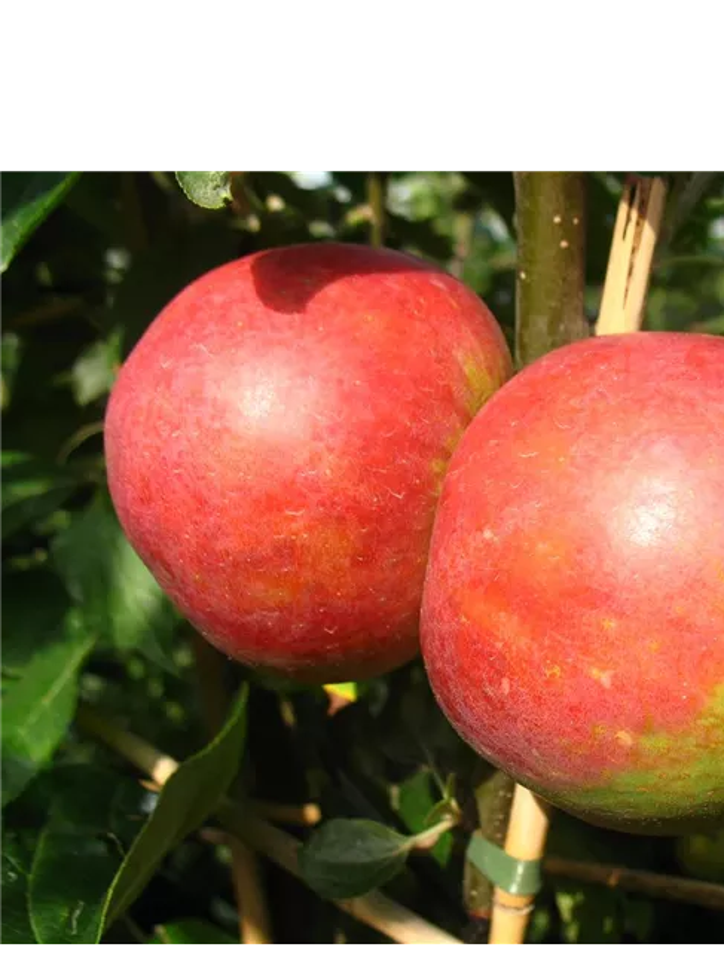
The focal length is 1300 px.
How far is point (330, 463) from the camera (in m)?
0.22
